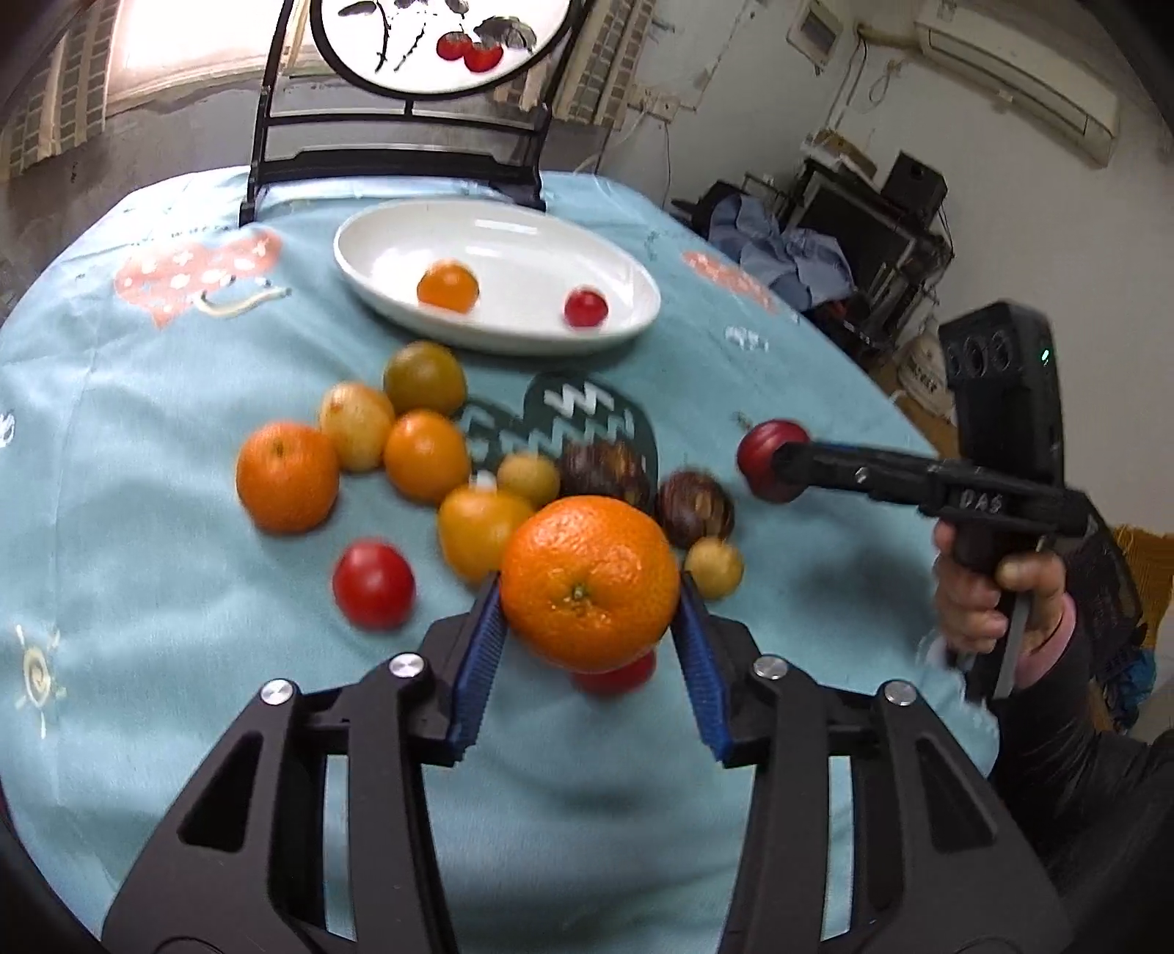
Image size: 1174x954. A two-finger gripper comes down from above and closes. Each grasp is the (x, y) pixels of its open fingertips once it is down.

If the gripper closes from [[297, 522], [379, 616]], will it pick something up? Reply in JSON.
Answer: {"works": false, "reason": "blocked"}

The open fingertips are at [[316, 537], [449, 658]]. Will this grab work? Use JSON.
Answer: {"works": true}

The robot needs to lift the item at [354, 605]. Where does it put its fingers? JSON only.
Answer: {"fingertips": [[308, 607], [445, 583]]}

